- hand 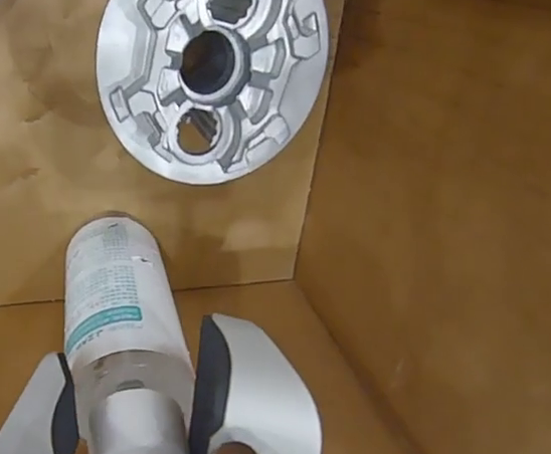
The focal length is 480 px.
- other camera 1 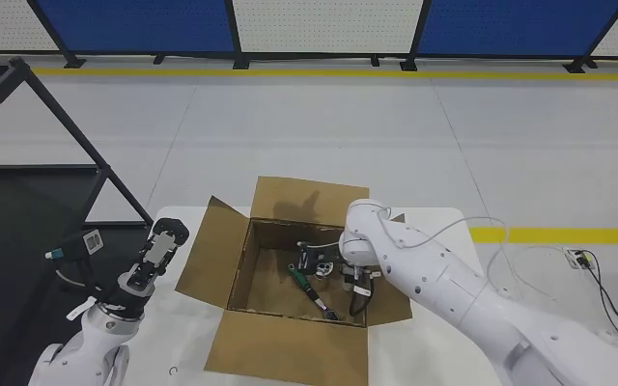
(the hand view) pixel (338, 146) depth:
19.4 cm.
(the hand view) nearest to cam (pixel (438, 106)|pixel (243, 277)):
Pixel (438, 106).
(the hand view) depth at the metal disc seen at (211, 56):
13.1 cm.
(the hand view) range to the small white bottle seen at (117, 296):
13.7 cm.
